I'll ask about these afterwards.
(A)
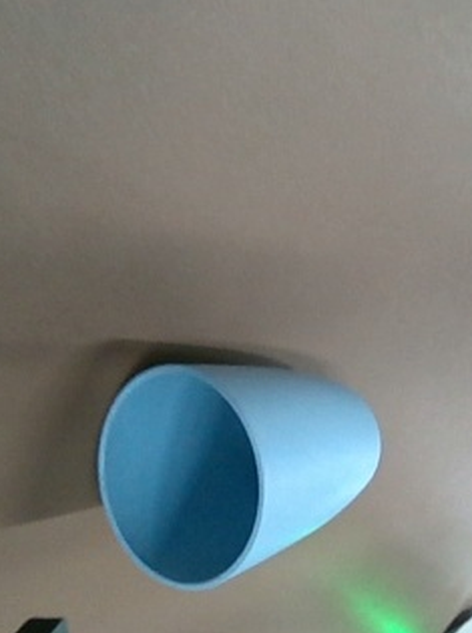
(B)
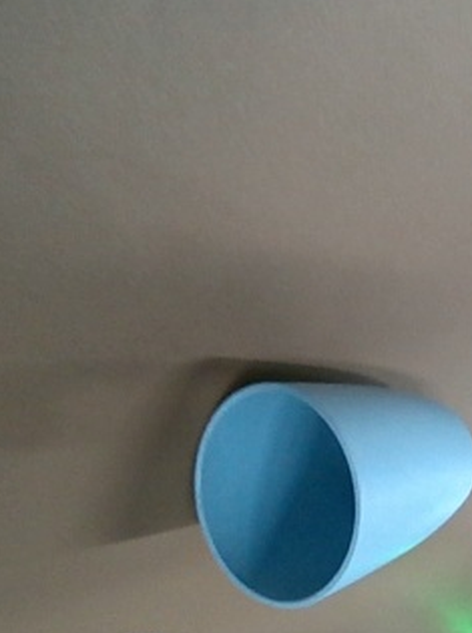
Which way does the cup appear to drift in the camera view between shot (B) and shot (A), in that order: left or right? left
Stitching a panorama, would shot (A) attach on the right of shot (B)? yes
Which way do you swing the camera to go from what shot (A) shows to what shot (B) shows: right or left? left
